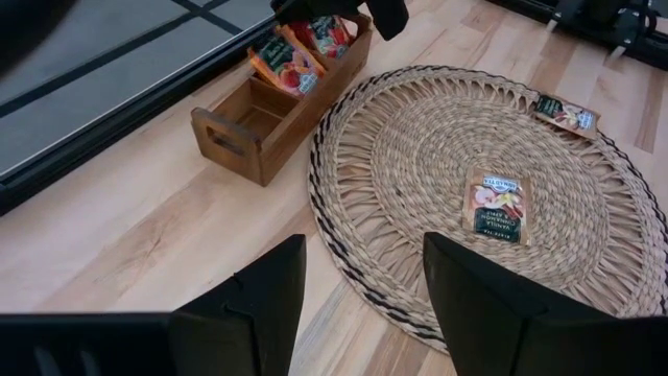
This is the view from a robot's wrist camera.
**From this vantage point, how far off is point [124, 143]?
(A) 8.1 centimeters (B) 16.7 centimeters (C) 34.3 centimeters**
C

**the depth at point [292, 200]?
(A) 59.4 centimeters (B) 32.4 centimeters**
B

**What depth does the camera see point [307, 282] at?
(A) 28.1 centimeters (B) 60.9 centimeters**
A

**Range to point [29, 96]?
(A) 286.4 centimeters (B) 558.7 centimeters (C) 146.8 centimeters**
C

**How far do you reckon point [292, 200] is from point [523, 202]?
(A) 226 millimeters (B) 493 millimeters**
A

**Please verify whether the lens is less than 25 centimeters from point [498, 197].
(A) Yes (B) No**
B

